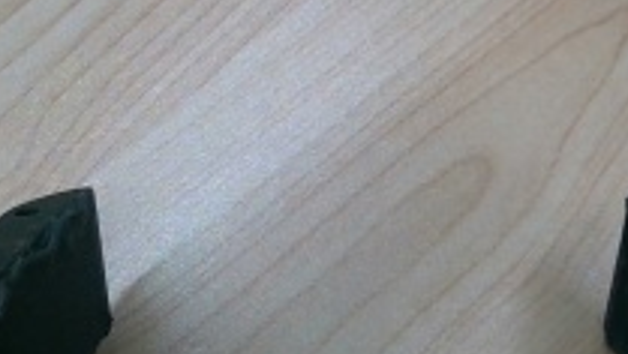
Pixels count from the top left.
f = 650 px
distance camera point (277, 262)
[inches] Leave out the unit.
4.2
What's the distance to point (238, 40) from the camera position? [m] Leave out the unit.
0.129
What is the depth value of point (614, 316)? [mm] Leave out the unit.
96
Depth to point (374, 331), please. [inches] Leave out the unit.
3.9
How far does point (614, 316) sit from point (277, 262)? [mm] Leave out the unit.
52
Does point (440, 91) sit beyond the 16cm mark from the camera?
no
